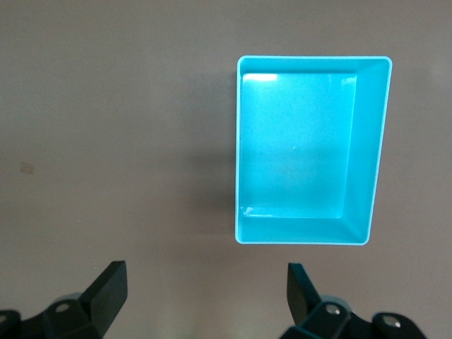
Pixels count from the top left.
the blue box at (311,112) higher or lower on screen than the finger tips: higher
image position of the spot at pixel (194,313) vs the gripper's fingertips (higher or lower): lower
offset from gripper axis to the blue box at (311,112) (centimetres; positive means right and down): [17.8, -12.9]
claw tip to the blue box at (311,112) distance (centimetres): 44.3
